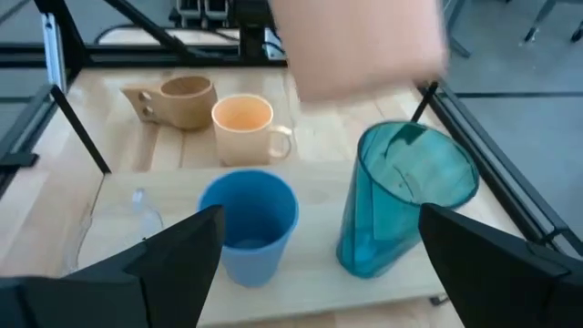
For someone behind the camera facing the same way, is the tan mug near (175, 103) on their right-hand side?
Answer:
no
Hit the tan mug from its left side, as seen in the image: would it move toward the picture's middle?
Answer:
yes
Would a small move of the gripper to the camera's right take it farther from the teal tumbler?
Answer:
no
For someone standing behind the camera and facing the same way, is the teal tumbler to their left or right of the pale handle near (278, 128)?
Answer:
right
